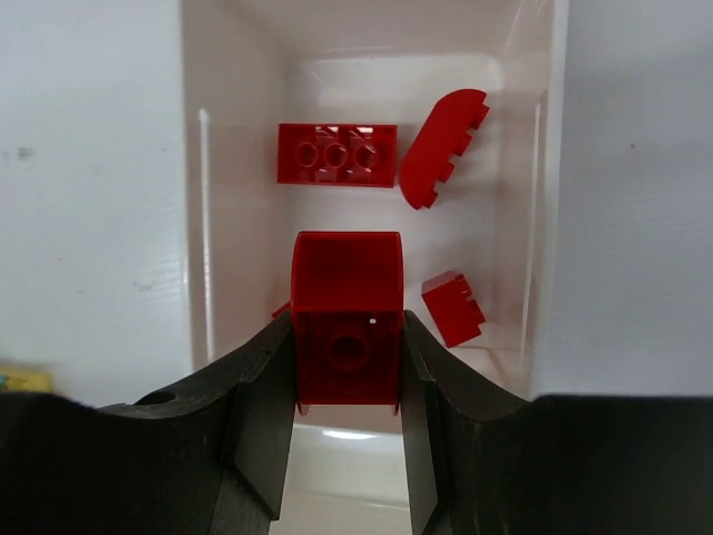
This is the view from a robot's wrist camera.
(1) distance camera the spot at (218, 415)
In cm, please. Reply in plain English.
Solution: Along the camera's viewing axis, the spot at (218, 415) is 6.7 centimetres out.
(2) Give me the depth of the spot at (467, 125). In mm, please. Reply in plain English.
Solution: From the viewpoint of this photo, the spot at (467, 125) is 209 millimetres away.
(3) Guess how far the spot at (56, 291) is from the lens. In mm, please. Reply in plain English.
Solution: Looking through the camera, the spot at (56, 291) is about 301 millimetres away.
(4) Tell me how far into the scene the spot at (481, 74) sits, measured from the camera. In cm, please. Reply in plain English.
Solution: From the viewpoint of this photo, the spot at (481, 74) is 23.2 centimetres away.
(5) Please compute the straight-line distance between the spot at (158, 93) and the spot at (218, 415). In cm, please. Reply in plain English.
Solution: The spot at (158, 93) and the spot at (218, 415) are 26.0 centimetres apart.
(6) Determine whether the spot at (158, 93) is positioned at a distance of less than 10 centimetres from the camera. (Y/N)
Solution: N.
